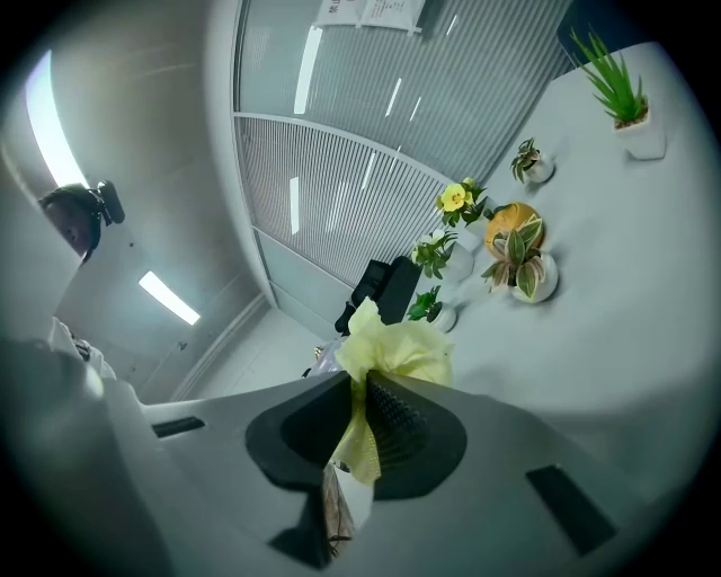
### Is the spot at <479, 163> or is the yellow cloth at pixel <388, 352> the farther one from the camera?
The spot at <479, 163> is the more distant one.

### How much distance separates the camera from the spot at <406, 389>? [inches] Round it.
Roughly 3 inches.

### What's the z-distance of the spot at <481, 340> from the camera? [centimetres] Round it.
Maybe 21 centimetres.

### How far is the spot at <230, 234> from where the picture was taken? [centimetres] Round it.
Roughly 219 centimetres.

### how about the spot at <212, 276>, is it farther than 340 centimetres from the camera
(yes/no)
no

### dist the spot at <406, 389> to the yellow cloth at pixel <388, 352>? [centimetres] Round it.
Somewhere around 4 centimetres.

